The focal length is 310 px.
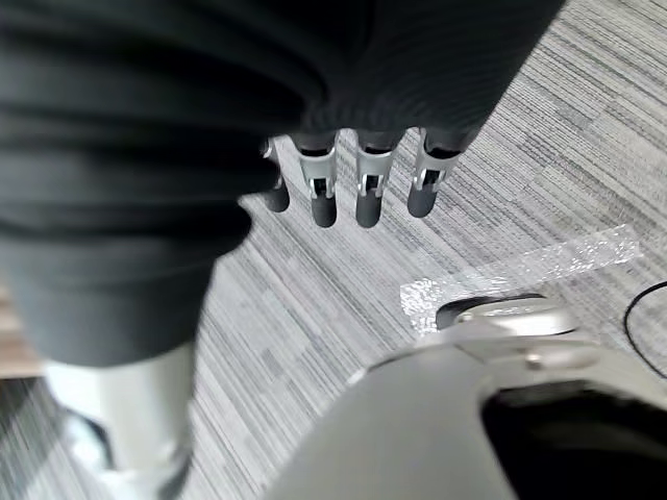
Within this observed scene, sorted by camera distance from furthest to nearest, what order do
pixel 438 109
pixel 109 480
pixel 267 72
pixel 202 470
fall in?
1. pixel 202 470
2. pixel 109 480
3. pixel 438 109
4. pixel 267 72

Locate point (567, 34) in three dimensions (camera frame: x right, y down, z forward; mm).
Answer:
(445, -418, 567)

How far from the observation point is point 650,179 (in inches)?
19.67

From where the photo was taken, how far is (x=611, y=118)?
0.529m

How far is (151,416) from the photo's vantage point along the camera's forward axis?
4.16 inches

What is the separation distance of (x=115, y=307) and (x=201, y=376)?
0.758m

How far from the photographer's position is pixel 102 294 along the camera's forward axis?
75 millimetres

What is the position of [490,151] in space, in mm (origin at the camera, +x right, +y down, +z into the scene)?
(309, -207, 588)

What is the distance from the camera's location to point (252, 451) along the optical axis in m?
0.687

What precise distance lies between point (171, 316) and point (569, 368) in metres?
0.210

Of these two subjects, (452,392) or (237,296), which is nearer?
(452,392)

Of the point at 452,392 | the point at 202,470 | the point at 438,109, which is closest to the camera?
the point at 438,109

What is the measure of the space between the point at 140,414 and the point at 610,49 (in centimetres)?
83.1

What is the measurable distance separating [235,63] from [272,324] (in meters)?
0.677

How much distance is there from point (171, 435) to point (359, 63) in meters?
0.130

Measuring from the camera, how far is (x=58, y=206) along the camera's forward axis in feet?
0.182

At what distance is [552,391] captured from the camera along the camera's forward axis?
6.58 inches

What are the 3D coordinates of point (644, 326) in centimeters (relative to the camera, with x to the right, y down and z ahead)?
(50.8, 10.2, 49.3)

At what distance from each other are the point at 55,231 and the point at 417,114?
8.2cm

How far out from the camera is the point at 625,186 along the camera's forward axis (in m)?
0.510

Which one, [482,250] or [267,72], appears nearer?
[267,72]

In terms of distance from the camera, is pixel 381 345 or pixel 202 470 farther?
pixel 202 470

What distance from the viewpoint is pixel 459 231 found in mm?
588
